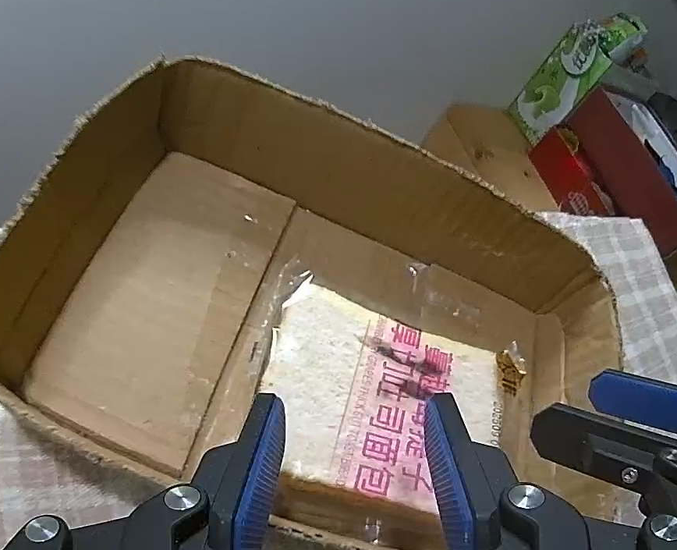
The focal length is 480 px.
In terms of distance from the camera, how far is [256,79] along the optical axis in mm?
208

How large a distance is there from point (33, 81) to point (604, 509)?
2.360 feet

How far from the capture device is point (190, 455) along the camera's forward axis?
0.174 m

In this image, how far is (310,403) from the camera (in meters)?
0.170

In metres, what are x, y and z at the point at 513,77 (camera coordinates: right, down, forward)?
(0.319, -0.365, 0.789)

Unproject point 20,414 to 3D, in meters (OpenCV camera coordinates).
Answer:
(-0.091, 0.039, 0.110)

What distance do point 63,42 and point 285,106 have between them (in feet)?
1.538

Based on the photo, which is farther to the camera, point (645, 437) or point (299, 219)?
point (299, 219)

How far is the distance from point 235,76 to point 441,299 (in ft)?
0.512

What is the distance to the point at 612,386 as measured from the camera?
0.167 meters

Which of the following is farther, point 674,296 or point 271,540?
point 674,296

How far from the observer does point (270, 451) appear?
0.100 metres

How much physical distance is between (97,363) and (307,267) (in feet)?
0.366

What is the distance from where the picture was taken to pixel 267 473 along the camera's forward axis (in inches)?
3.74

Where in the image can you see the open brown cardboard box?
(288, 131)

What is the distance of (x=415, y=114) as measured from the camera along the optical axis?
32.13 inches

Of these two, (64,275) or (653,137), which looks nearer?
(64,275)

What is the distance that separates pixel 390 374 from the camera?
0.603ft
